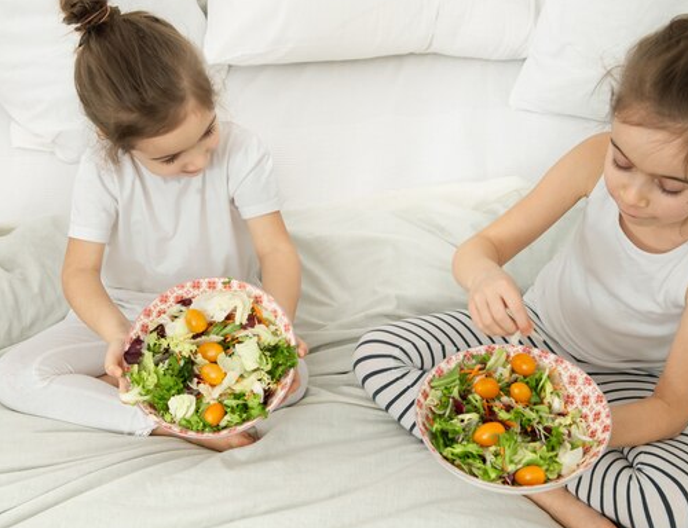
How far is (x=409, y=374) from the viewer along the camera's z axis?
1283mm

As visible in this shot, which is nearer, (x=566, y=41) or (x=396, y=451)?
(x=396, y=451)

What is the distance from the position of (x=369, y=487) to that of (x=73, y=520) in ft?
1.26

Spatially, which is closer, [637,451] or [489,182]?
[637,451]

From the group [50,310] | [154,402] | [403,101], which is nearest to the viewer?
[154,402]

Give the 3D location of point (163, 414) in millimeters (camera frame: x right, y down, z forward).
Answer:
(-233, 194, 1112)

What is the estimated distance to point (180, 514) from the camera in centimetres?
110

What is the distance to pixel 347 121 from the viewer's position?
71.6 inches

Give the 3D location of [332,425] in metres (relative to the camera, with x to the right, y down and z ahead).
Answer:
(-0.02, 0.24, 1.28)

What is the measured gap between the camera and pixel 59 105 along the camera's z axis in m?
1.77

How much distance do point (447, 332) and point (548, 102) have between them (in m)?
0.65

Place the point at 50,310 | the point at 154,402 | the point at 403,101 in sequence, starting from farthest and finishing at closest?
the point at 403,101, the point at 50,310, the point at 154,402

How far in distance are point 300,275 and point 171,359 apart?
36 centimetres

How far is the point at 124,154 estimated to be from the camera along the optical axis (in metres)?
1.31

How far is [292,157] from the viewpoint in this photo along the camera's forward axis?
176cm

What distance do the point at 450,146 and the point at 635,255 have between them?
0.61 metres

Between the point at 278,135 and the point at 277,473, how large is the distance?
2.71ft

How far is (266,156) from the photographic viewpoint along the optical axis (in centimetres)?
138

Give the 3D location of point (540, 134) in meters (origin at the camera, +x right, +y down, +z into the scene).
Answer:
(0.41, -0.27, 1.78)

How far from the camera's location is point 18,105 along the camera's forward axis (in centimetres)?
178

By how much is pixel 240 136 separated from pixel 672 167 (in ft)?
2.20

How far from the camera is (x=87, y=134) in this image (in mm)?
1706

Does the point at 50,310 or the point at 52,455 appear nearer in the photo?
the point at 52,455
